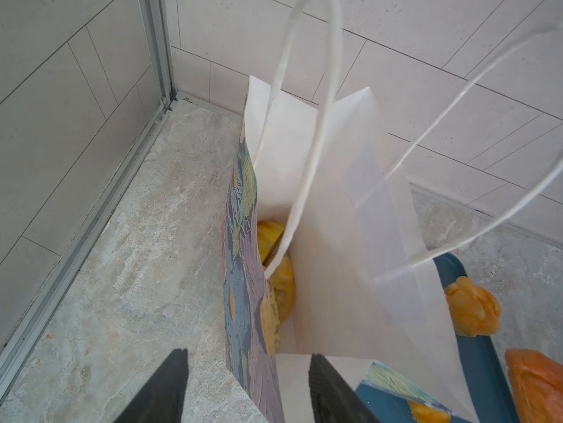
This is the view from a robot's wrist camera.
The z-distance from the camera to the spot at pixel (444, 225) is 574 mm.
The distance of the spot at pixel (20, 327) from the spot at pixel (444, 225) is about 789 mm.
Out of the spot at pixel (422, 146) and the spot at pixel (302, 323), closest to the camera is the spot at pixel (302, 323).
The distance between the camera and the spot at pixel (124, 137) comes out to 413 mm.
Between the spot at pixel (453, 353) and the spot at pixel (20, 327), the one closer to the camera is the spot at pixel (453, 353).
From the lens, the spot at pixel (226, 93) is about 520 mm away.
